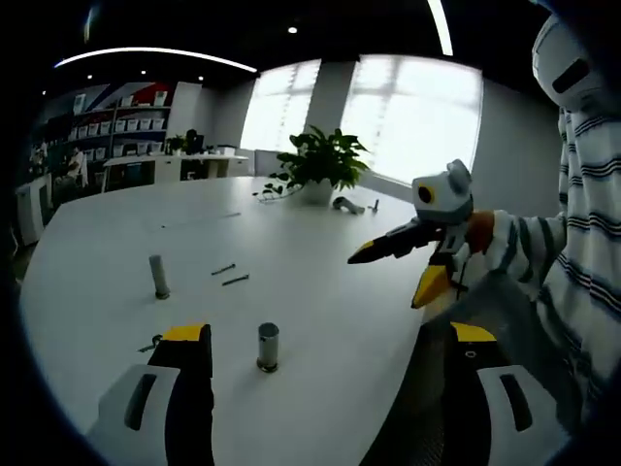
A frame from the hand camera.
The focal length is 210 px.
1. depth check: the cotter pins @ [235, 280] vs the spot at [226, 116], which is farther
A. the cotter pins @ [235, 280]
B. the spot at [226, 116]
B.
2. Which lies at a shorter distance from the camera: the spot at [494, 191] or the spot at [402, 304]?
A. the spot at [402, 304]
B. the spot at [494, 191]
A.
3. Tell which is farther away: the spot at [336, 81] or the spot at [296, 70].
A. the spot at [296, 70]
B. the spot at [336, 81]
A.
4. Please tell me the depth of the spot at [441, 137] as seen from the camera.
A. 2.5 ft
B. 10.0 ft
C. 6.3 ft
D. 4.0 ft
C.
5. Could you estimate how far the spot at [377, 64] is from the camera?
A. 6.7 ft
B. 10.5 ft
A.
